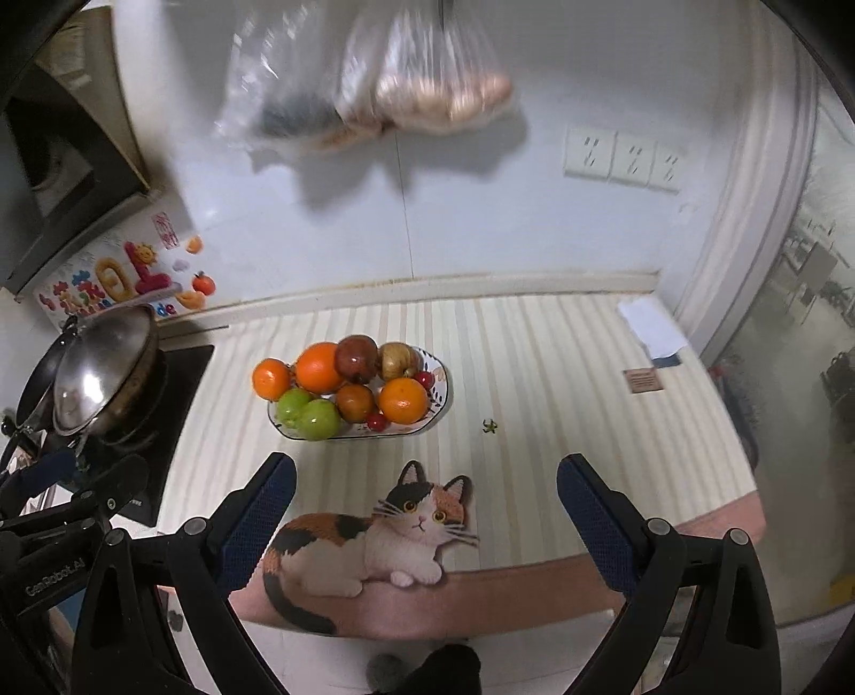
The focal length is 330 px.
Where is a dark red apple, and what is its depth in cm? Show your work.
Position in the image: (356, 358)
Edge pixels: (357, 334), (357, 383)
Size in the image = 383 - 334 = 49 px
Real size ≈ 6.4 cm
Distance from the camera = focal length · real size / size in the image = 330 · 6.4 / 49 = 43.1 cm
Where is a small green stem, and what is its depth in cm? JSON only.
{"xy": [489, 426], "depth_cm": 45.2}
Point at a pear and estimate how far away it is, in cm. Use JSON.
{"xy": [396, 359], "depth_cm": 46.2}
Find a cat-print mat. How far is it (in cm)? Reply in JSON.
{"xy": [374, 529], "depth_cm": 37.1}
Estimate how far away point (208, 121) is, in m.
0.325
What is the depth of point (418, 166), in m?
0.445
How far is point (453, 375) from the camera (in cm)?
51.9
